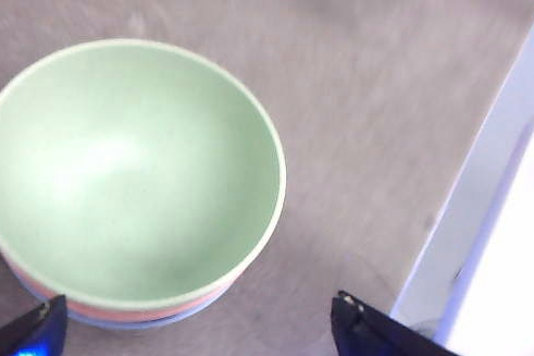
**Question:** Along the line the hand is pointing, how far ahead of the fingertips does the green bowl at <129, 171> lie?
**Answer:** 22.2 cm

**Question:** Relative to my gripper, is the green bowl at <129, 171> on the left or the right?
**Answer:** Left

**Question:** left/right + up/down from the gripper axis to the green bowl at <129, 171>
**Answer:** 5.0 cm to the left, 2.5 cm down

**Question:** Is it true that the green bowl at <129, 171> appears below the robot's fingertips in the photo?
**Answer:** No

